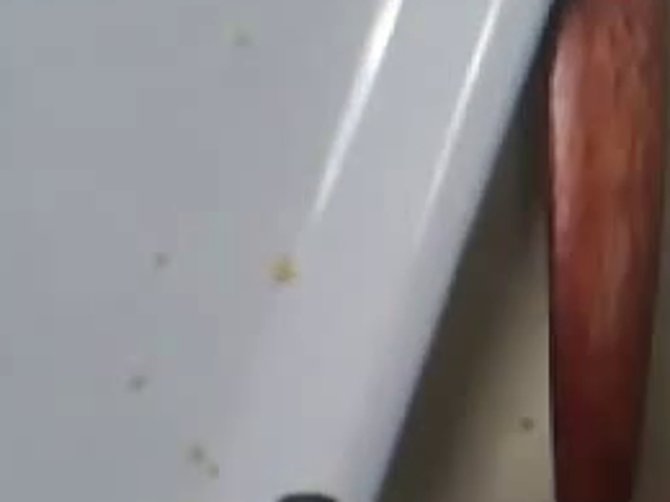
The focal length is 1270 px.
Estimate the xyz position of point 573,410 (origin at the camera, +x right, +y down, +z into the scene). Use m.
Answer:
(0.027, 0.018, 0.141)

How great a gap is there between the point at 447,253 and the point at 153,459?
46 mm

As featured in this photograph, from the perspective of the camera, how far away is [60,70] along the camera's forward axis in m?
0.153

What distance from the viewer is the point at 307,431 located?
14.9cm

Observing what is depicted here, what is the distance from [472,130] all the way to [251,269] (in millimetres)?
33

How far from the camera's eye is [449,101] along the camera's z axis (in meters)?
0.140

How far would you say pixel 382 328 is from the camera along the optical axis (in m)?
0.142

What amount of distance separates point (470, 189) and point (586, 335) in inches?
0.83

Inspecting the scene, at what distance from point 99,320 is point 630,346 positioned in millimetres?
62

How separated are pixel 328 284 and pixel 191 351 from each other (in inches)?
0.77

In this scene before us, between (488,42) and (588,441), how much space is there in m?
0.046

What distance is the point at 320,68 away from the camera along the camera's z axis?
14.8 cm

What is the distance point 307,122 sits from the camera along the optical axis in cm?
14.9

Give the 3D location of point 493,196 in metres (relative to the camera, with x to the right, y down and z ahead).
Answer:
(0.019, -0.007, 0.152)

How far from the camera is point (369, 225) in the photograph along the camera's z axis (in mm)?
146

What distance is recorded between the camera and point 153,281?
0.154m

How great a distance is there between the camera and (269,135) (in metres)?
0.150

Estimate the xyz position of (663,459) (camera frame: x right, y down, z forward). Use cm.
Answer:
(4.1, 2.6, 15.6)
